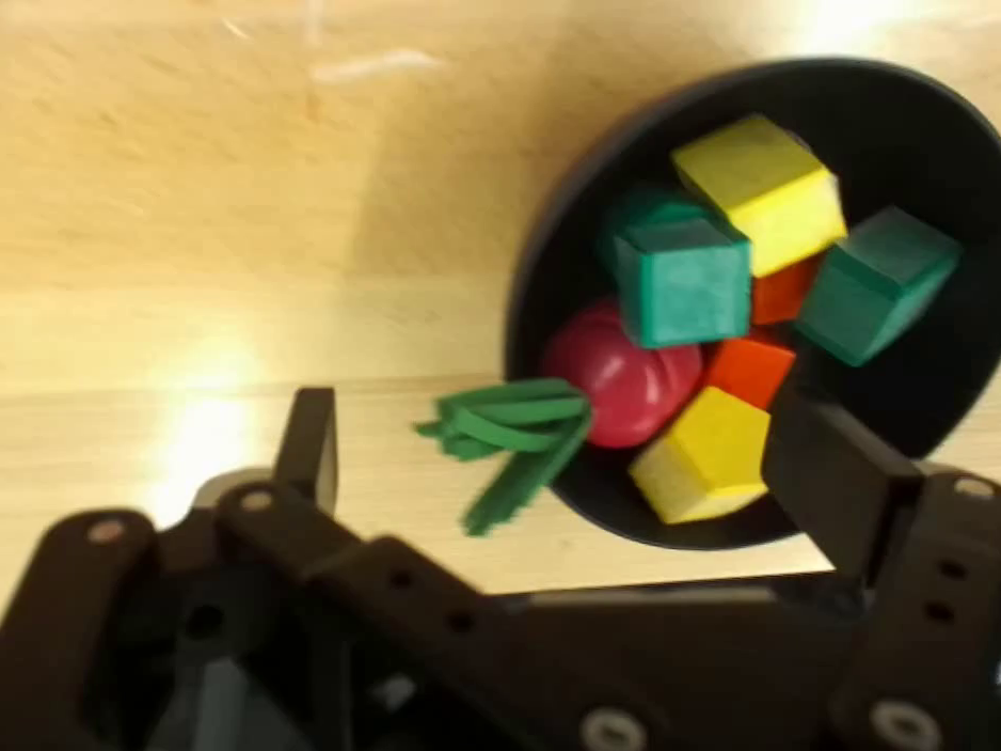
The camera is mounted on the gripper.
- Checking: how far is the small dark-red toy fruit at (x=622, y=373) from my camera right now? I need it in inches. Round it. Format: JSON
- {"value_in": 11}
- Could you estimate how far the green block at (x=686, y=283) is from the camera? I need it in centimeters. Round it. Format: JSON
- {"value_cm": 24}
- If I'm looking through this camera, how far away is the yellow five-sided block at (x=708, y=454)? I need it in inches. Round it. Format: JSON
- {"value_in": 11}
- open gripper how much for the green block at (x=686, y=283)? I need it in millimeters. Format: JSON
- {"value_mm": 39}
